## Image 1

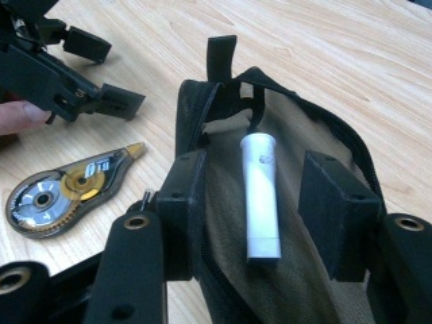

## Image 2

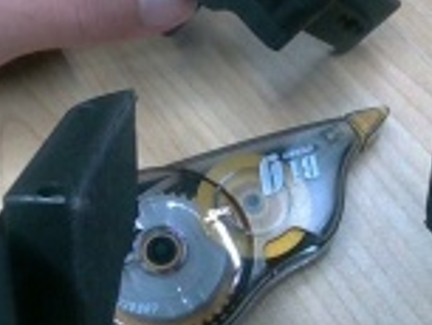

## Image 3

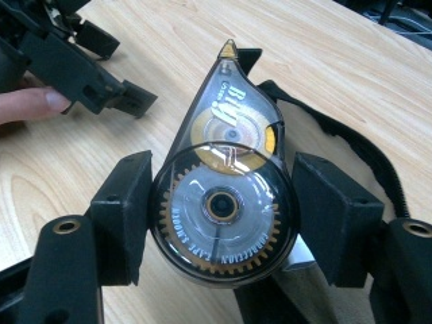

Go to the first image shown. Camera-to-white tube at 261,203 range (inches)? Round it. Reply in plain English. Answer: I'd say 7 inches.
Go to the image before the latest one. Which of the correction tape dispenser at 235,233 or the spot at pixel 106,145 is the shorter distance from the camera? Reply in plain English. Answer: The spot at pixel 106,145 is nearer the lens.
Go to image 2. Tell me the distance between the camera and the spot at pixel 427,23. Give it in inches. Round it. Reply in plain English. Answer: Approximately 9 inches.
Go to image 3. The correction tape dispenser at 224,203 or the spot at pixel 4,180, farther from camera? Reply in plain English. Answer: Probably the spot at pixel 4,180.
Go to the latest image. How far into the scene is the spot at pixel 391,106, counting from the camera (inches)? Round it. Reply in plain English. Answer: The depth is 12 inches.
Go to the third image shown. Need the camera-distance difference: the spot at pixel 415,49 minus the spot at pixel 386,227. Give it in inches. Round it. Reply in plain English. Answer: The spot at pixel 415,49 is 13 inches farther back.
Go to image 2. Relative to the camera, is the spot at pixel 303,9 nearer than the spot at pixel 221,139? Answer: yes
